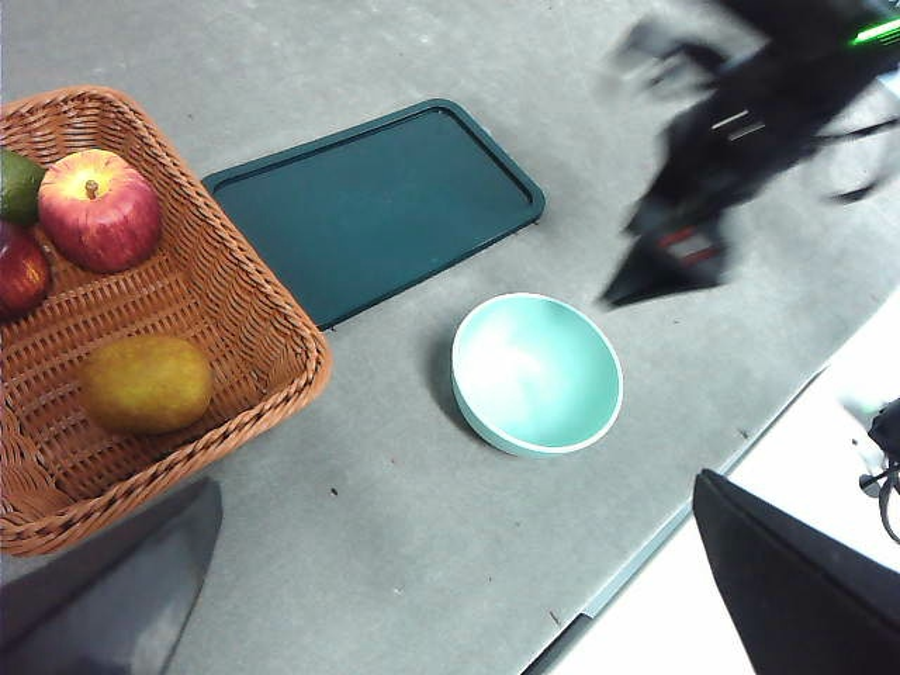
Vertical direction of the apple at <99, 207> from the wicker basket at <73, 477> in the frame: up
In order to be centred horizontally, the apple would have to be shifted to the right.
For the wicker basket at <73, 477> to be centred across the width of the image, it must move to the right.
